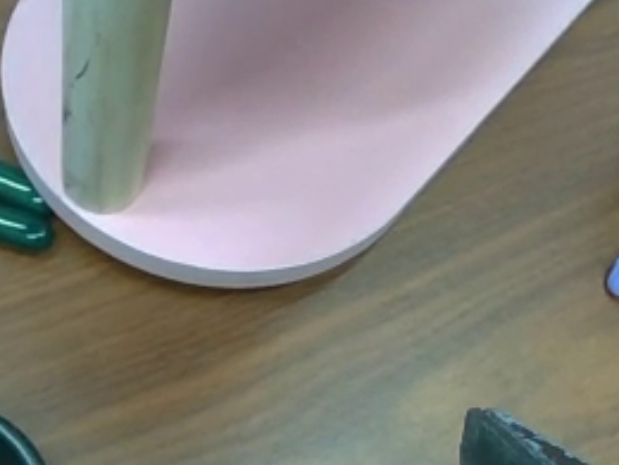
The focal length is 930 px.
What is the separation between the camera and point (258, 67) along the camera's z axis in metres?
0.382

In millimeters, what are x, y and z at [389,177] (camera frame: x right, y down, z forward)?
(31, -21, 371)

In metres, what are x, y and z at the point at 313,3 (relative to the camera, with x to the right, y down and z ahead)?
(0.001, -0.098, 0.404)

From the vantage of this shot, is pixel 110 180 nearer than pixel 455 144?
Yes

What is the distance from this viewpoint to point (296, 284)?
371 millimetres

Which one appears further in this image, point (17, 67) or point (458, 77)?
point (458, 77)

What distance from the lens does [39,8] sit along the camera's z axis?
38.3 cm

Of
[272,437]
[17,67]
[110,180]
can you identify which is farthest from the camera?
[17,67]

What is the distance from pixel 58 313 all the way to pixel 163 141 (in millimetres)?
77

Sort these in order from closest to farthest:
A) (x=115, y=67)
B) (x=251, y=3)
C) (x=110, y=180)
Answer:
(x=115, y=67) → (x=110, y=180) → (x=251, y=3)

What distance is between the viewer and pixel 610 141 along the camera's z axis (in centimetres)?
44.3

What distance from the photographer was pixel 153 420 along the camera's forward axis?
13.10 inches

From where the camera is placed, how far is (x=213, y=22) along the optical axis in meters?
0.387

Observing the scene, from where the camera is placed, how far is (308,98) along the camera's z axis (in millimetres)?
380

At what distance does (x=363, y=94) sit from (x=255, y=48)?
48 mm

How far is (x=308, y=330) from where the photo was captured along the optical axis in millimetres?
363

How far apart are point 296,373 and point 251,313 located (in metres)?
0.029

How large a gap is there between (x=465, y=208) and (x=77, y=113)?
186 mm

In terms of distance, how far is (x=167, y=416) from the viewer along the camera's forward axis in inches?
13.16

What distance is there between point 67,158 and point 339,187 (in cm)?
10.7

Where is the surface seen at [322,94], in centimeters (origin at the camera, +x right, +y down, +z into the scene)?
(0.4, -5.6, 38.3)

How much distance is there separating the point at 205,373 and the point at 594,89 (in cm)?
23.9

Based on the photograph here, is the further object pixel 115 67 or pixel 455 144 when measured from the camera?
pixel 455 144
